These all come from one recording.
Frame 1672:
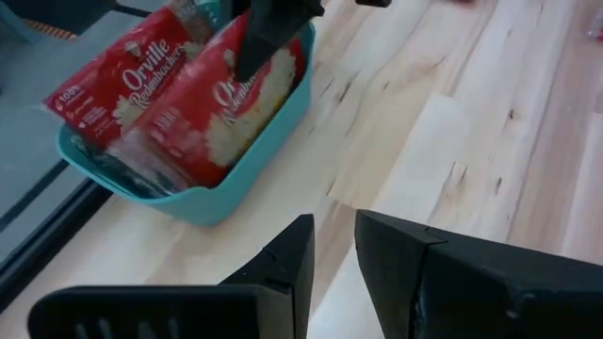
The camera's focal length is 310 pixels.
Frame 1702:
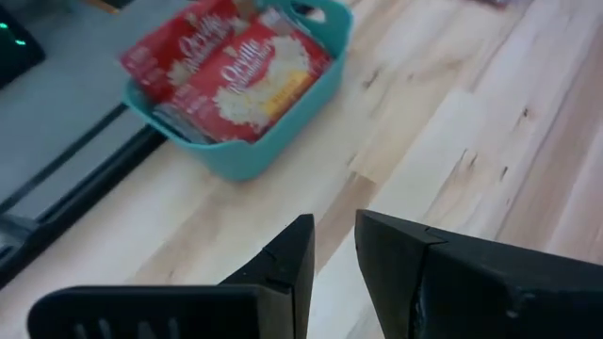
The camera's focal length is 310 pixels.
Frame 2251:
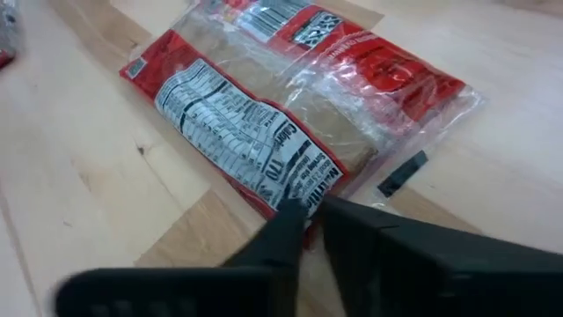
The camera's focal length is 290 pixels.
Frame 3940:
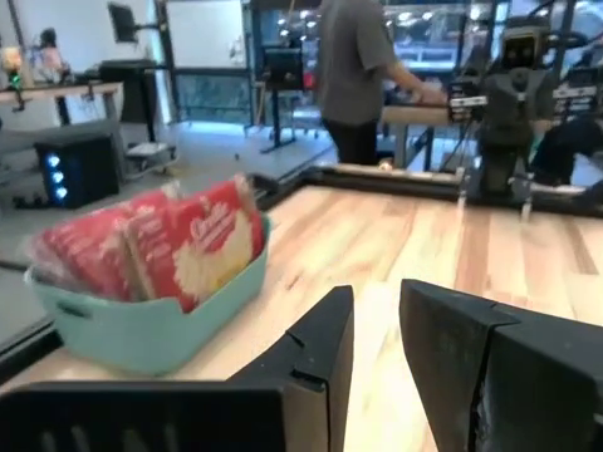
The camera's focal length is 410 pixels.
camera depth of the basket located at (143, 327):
309 mm
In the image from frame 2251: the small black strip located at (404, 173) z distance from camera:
98 mm
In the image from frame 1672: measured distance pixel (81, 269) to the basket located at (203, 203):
142 mm
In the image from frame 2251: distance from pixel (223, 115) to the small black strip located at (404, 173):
70 mm
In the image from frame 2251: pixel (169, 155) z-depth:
123 mm
